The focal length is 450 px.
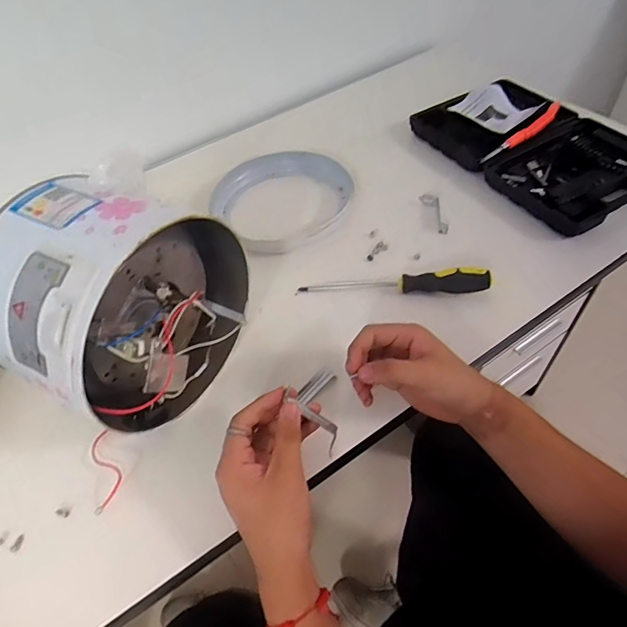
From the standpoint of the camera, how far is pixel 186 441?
0.460m

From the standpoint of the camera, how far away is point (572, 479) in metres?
0.403

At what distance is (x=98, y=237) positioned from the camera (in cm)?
34.2

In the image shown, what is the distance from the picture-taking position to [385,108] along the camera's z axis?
0.733 metres

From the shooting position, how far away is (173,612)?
0.931 m

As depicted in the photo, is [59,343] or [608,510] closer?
[59,343]

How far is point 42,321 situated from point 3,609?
0.262 m

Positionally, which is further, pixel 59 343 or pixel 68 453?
pixel 68 453

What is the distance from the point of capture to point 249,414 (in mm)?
391

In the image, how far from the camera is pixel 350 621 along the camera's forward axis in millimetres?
886

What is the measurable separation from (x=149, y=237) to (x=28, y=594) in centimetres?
33.3

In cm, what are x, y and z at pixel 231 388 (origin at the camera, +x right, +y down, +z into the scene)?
(-8.9, 8.1, 49.4)

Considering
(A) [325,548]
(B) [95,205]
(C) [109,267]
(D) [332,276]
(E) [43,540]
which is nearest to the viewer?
(C) [109,267]

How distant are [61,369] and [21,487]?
19.3 cm

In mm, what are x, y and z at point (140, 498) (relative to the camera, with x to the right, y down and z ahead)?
(-166, 178, 436)

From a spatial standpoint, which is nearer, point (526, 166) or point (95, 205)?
point (95, 205)

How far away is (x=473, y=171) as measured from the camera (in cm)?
63.4

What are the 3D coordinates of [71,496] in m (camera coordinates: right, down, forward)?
(-0.231, 0.175, 0.434)

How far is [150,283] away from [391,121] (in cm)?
51.0

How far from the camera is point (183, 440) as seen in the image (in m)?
0.461

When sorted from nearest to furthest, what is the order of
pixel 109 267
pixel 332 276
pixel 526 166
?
pixel 109 267
pixel 332 276
pixel 526 166

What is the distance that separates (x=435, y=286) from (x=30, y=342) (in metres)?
0.406

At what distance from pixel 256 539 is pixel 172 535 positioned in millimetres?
122
